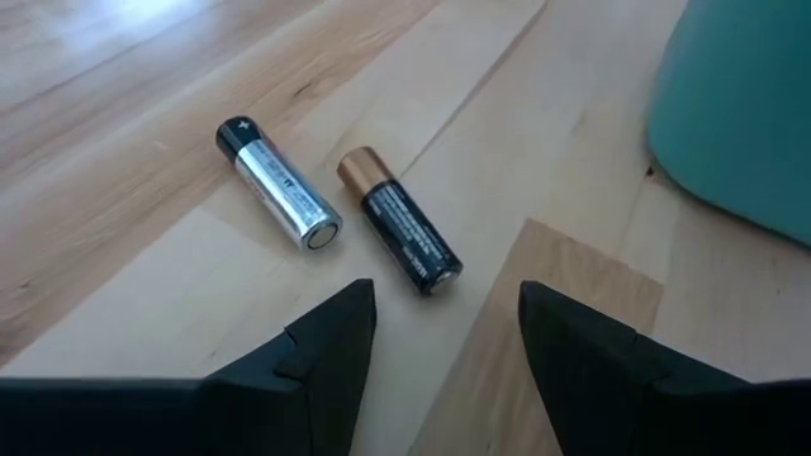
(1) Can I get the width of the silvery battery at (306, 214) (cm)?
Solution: 1.3 cm
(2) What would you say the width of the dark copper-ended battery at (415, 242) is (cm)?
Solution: 1.3 cm
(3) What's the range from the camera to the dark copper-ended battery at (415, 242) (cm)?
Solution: 11.0 cm
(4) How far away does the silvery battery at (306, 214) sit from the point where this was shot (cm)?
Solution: 11.1 cm
